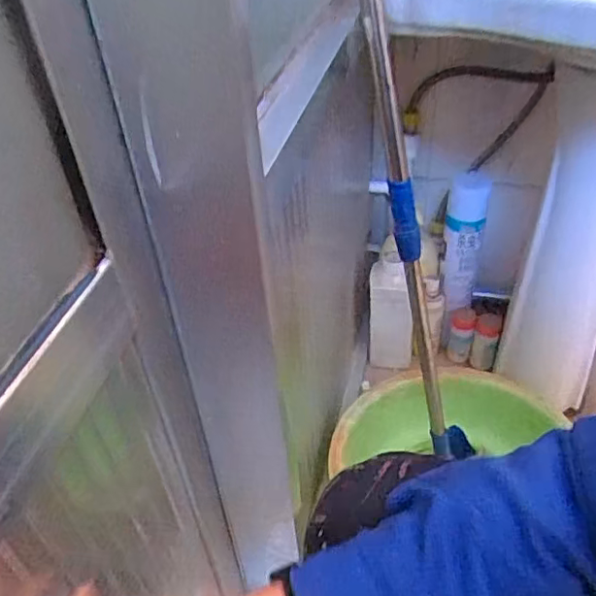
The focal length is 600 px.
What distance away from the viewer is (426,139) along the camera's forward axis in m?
1.037

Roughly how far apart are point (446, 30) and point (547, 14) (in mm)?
96

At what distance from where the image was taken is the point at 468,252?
101.5 centimetres

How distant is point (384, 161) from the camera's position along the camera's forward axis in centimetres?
103.1

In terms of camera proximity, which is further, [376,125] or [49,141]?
[376,125]

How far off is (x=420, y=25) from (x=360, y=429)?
1.909 ft

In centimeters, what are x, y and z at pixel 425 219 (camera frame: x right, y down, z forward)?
(24.0, -14.7, 112.9)

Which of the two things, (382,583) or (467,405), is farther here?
(467,405)

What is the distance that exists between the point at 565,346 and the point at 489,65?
465mm

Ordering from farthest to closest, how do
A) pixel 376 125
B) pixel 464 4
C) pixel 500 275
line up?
1. pixel 500 275
2. pixel 376 125
3. pixel 464 4

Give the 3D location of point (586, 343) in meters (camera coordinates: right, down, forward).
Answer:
(0.475, 0.074, 0.988)

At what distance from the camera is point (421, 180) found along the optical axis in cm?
110.4

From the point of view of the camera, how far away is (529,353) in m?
1.003

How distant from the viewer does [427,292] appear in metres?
1.046

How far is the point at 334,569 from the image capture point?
13.89 inches

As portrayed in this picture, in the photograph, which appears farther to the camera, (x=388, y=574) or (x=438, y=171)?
(x=438, y=171)

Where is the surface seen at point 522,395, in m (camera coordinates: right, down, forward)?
(0.363, 0.158, 0.971)

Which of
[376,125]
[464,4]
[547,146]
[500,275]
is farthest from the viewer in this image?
[500,275]

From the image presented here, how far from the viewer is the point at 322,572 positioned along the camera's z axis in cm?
35.2

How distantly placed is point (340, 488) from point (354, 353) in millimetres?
661

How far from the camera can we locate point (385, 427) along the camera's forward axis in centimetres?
95.4

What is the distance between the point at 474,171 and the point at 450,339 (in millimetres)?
302

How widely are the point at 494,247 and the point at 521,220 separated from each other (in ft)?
0.213
